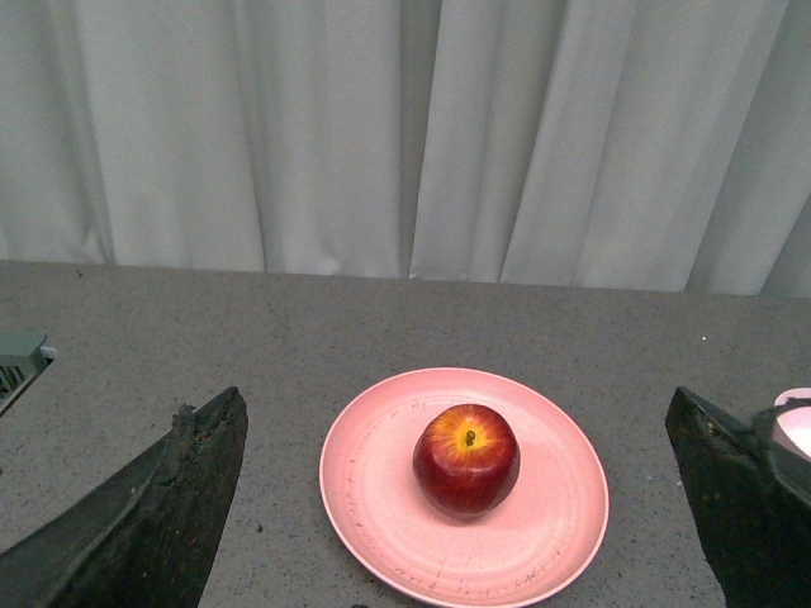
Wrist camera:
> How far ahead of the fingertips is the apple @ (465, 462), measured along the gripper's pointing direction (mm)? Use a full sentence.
Moving straight along its axis, the tool tip reaches the level of the apple @ (465, 462) after 173 millimeters.
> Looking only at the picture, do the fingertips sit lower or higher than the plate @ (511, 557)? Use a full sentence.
The fingertips are higher in the picture.
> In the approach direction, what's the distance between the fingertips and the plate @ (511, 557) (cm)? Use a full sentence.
Looking down the gripper's axis, the fingertips are behind the plate @ (511, 557) by 14.9 centimeters.
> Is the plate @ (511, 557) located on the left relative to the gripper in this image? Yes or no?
No.
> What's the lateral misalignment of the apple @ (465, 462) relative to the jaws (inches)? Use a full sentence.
Taken left-right from the claw, the apple @ (465, 462) is located 1.3 inches right.
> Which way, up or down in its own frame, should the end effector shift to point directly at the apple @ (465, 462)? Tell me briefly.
The gripper should go down.
